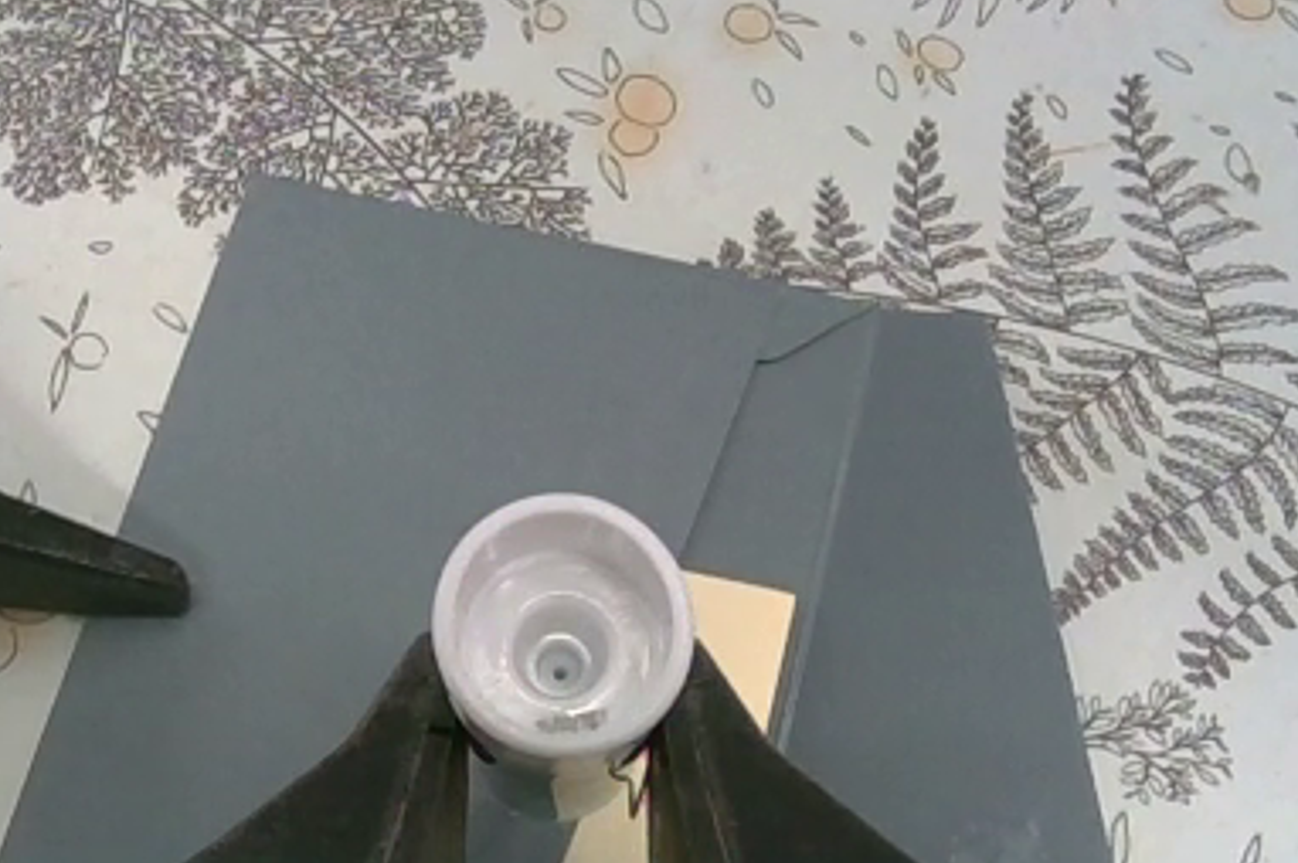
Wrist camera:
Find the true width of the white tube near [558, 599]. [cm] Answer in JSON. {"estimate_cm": 1.9}
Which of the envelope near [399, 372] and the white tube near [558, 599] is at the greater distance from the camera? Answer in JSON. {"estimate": "envelope"}
